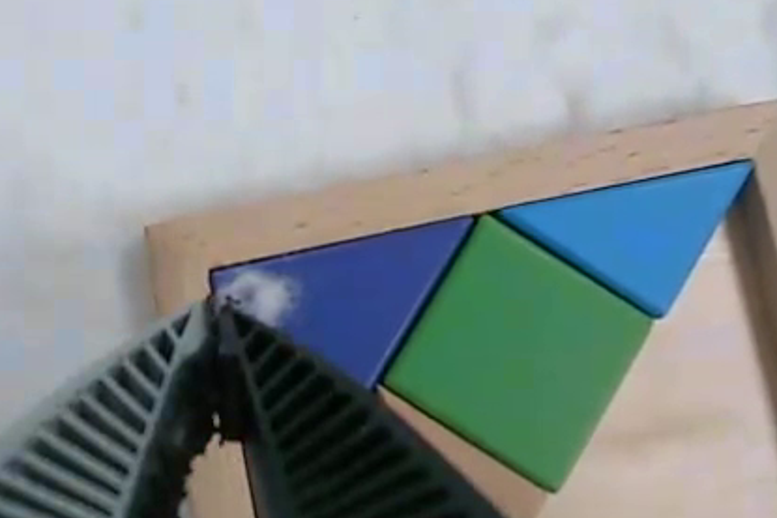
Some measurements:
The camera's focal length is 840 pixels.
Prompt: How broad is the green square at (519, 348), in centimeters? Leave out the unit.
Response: 3.5

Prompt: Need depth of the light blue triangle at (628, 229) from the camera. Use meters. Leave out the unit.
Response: 0.154

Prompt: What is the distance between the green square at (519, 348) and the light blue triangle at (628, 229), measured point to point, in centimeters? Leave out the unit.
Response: 3.0

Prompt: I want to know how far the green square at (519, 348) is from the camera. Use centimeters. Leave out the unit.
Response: 14.8

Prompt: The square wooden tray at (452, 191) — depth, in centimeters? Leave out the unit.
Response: 15.6

